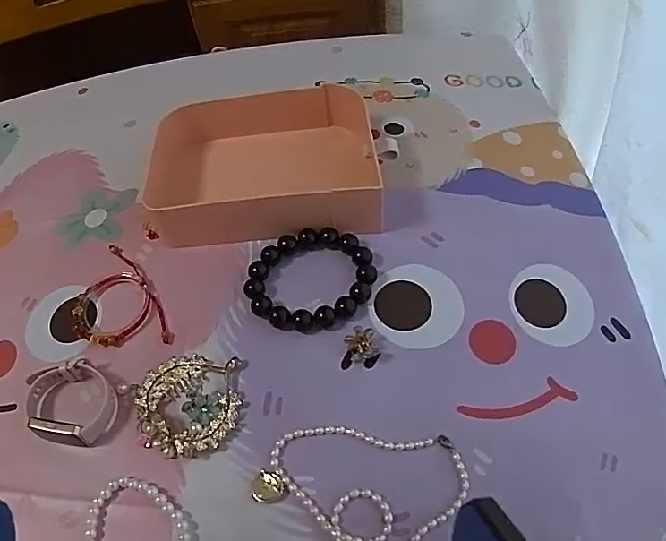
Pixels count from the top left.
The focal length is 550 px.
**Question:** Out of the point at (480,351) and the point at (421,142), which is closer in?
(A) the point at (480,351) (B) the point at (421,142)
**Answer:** A

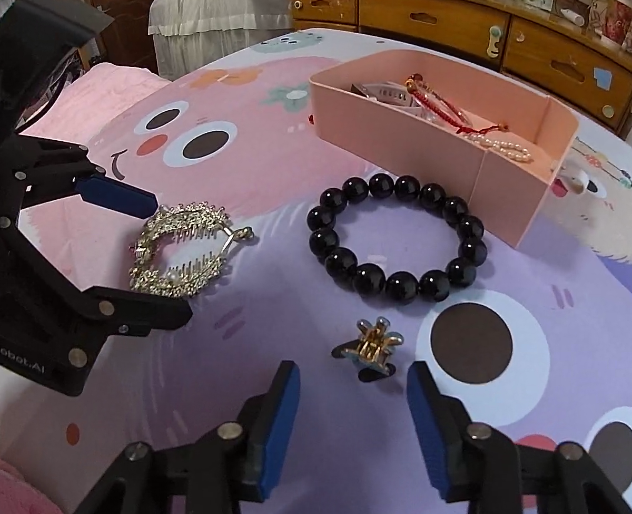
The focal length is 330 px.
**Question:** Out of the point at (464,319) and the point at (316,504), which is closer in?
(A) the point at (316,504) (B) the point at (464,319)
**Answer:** A

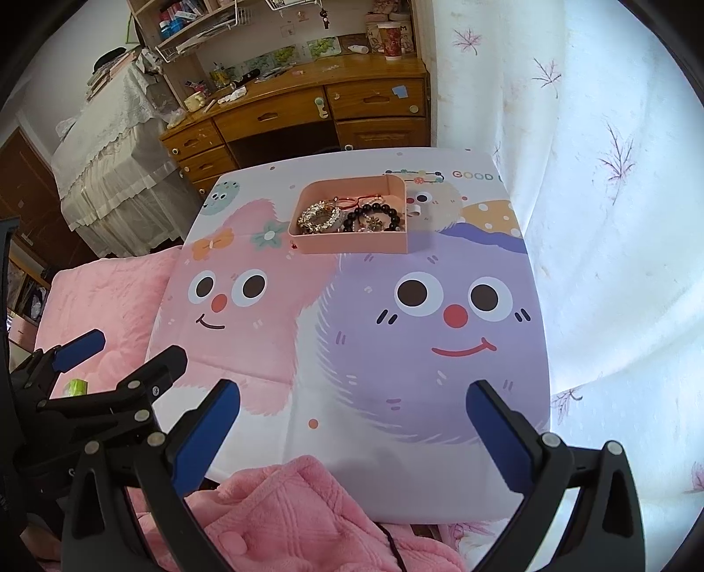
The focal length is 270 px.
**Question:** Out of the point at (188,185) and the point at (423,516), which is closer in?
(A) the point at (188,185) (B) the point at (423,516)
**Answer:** B

